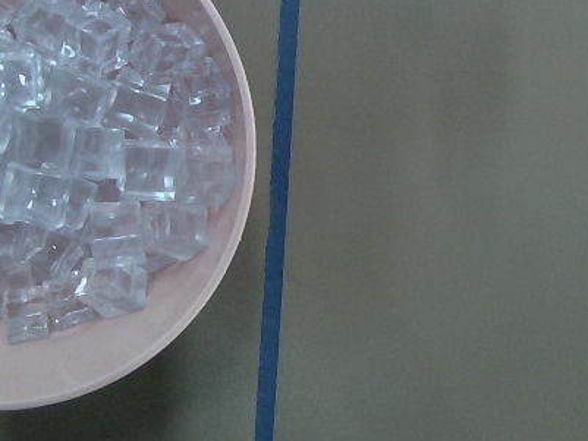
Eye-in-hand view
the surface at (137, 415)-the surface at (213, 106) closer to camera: The surface at (213, 106).
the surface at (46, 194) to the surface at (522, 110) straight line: 24 cm.
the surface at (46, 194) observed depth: 30 cm.
